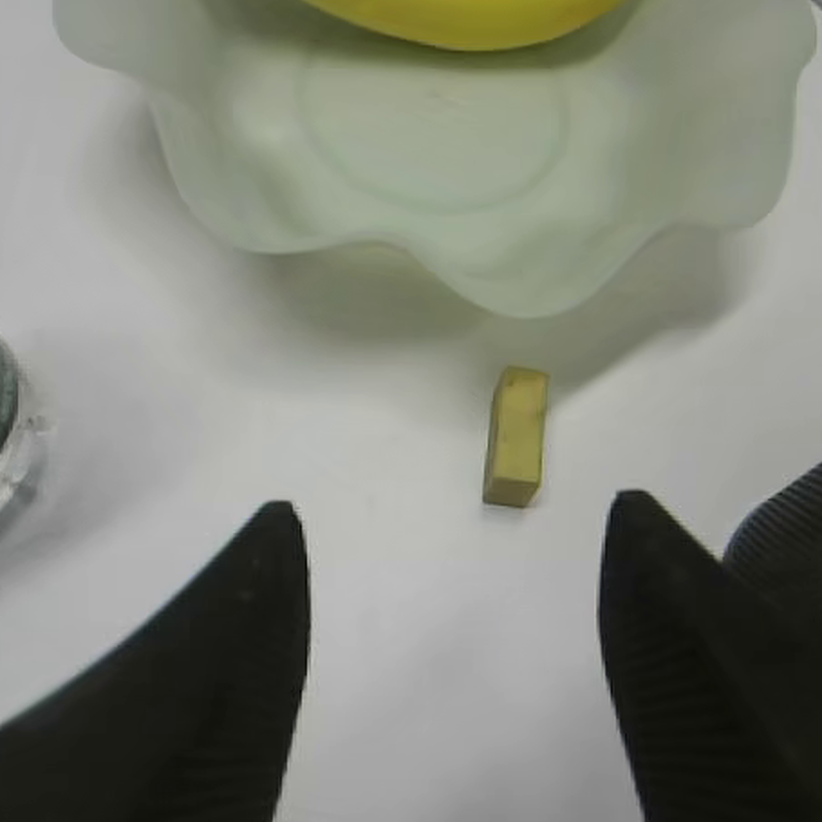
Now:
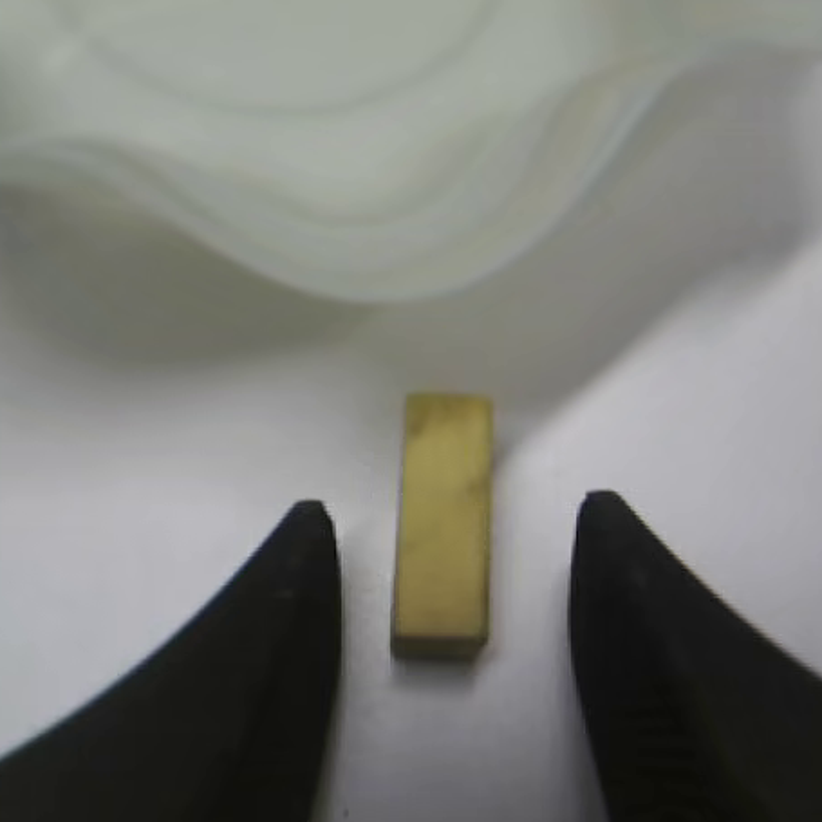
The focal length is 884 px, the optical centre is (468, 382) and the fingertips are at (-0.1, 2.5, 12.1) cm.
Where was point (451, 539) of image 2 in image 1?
[525, 435]
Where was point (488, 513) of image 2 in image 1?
[542, 431]
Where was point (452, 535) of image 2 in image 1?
[526, 434]
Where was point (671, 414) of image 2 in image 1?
[641, 398]
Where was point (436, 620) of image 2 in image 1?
[516, 471]
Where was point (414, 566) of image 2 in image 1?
[504, 446]
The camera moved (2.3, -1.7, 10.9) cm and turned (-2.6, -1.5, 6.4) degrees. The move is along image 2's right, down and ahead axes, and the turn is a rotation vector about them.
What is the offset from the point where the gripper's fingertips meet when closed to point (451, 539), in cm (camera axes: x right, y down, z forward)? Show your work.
Match in image 1: (525, 435)
Lens distortion: small
Without the rotation = (525, 435) rotated by (2.6, 1.5, -6.4) degrees = (551, 387)
Shift in y = 387 - 539 = -152 px
Pixels from centre = 387 - 382 = 5 px
Depth = (focal length * move down - pixels from centre * move ahead) / shift = (884 * (-1.7) - 5 * 10.9) / (-152) = (-1502.8 - 54.5) / (-152) = -1557.3 / (-152) = 10.2 cm
Right of the camera = (x - centre x) * depth / focal length = (451 - 468) * 10.2 / 884 = -0.2 cm
Down from the camera = (y - centre y) * depth / focal length = (539 - 382) * 10.2 / 884 = 1.8 cm
From the fingertips = (right, down, depth) - fingertips = (-0.2, 1.8, 10.2) - (-0.1, 2.5, 12.1) = (-0.1, -0.7, -1.9) cm
Between the fingers? maybe
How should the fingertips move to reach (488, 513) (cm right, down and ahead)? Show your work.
Match in image 1: (542, 431)
Lens distortion: small
Without the rotation = (542, 431) rotated by (2.6, 1.5, -6.4) degrees = (568, 381)
Shift in y = 381 - 513 = -132 px
Pixels from centre = 381 - 382 = -1 px
Depth = (focal length * move down - pixels from centre * move ahead) / shift = (884 * (-1.7) - (-1) * 10.9) / (-132) = (-1502.8 - (-10.9)) / (-132) = -1491.9 / (-132) = 11.3 cm
Right of the camera = (x - centre x) * depth / focal length = (488 - 468) * 11.3 / 884 = 0.3 cm
Down from the camera = (y - centre y) * depth / focal length = (513 - 382) * 11.3 / 884 = 1.7 cm
From the fingertips = (right, down, depth) - fingertips = (0.3, 1.7, 11.3) - (-0.1, 2.5, 12.1) = (0.4, -0.8, -0.8) cm
Between the fingers? maybe
